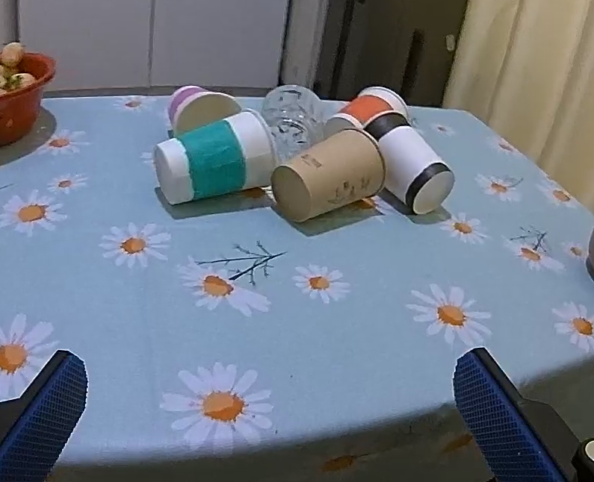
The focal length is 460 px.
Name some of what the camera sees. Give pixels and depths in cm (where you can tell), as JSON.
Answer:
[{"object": "pink-striped cup", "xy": [201, 107], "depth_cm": 42.2}, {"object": "teal band", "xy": [214, 166]}, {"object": "clear glass", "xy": [292, 116]}, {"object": "brown paper cup", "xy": [329, 185], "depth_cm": 37.9}, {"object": "orange-and-white cup", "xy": [370, 110], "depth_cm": 49.3}]

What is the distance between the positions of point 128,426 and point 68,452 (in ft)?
0.120

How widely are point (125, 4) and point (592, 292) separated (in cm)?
161.5

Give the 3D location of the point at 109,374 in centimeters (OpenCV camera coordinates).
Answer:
(-10.7, 7.8, 24.4)

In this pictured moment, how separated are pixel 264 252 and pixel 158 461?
0.187 m

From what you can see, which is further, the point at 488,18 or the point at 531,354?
the point at 488,18

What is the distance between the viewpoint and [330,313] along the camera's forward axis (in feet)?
1.040

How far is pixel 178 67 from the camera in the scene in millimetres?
1611

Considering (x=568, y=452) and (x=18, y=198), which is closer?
(x=568, y=452)

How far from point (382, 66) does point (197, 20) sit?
2.334 feet

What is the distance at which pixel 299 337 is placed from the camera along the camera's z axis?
296 mm

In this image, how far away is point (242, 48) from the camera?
1.640 m

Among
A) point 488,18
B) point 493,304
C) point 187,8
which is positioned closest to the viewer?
point 493,304

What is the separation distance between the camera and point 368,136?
16.02 inches

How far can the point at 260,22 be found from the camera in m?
1.596

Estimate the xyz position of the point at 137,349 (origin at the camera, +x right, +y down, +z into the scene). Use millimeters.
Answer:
(-96, 66, 263)

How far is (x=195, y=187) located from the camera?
373 millimetres

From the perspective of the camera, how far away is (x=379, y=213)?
1.425 feet
